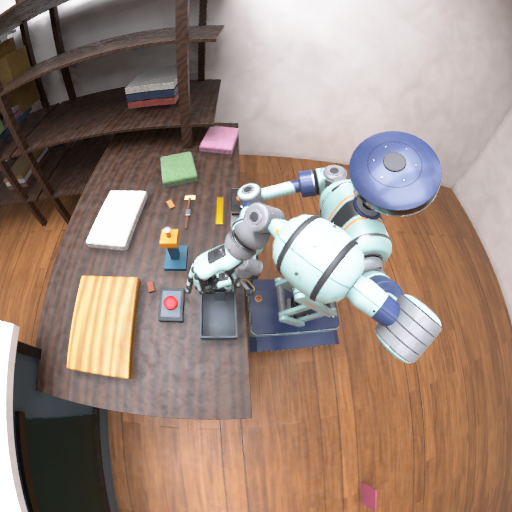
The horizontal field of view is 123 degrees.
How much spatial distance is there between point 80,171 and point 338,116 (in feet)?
9.046

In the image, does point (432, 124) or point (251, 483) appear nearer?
point (251, 483)

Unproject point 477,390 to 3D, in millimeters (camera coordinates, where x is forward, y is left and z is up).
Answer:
(1457, -2382, -1446)

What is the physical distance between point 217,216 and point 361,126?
2.288m

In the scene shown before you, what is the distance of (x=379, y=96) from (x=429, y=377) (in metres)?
2.891

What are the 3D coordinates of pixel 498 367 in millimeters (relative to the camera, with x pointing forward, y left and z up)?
(1581, -2980, -1370)

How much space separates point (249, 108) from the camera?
2150mm

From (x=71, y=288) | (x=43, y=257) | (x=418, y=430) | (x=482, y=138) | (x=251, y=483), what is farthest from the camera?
(x=482, y=138)

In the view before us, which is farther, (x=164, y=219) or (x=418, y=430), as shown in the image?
(x=418, y=430)

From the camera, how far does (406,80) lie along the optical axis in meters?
1.721

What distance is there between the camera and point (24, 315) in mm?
1391

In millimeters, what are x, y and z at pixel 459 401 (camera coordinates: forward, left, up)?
(1413, -2010, -1437)

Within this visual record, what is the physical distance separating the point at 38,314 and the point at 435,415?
11.999 feet

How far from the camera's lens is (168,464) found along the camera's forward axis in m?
1.089

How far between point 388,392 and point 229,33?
3.304 metres

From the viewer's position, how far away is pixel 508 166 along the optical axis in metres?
1.881

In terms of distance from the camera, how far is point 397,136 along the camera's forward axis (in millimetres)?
537

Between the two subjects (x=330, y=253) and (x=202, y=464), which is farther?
(x=202, y=464)

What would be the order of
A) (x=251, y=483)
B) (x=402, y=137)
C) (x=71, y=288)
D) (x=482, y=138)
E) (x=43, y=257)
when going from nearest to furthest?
(x=402, y=137), (x=71, y=288), (x=251, y=483), (x=43, y=257), (x=482, y=138)

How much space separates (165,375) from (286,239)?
74.3 centimetres

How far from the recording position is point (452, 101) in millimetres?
1794

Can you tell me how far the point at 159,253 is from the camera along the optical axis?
1.028m

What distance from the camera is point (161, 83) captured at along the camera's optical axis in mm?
1181
